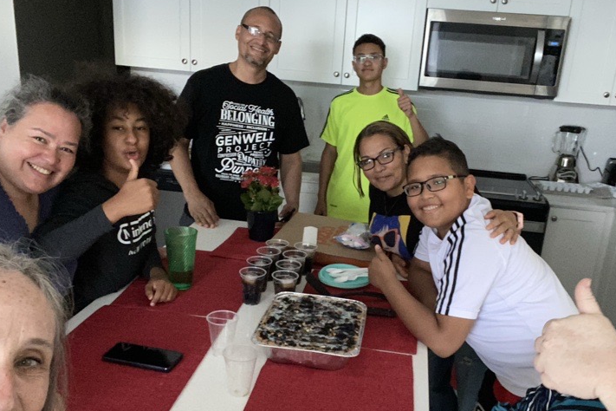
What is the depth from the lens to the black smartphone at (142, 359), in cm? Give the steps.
Opposite edges: (107, 350), (178, 363)
Actual size parallel to the image plane ≈ 18.4 cm
Apparent size = √((178 − 107)² + (363 − 350)²) = 72 px
Focal length ≈ 540 px
Depth = focal length × actual size / apparent size = 540 × 18.4 / 72 = 138.0 cm
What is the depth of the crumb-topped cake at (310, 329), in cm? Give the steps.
Opposite edges: (258, 322), (363, 335)
Actual size parallel to the image plane ≈ 29.2 cm
Apparent size = √((363 − 258)² + (335 − 322)²) = 106 px
Depth = focal length × actual size / apparent size = 540 × 29.2 / 106 = 148.8 cm
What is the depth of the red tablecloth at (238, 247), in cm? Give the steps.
Opposite edges: (213, 256), (245, 228)
Actual size parallel to the image plane ≈ 18.0 cm
Apparent size = √((245 − 213)² + (256 − 228)²) = 43 px
Depth = focal length × actual size / apparent size = 540 × 18.0 / 43 = 226.0 cm
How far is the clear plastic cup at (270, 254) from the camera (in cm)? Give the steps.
Opposite edges: (259, 246), (279, 259)
Actual size parallel to the image plane ≈ 8.7 cm
Apparent size = √((279 − 259)² + (259 − 246)²) = 24 px
Depth = focal length × actual size / apparent size = 540 × 8.7 / 24 = 195.8 cm
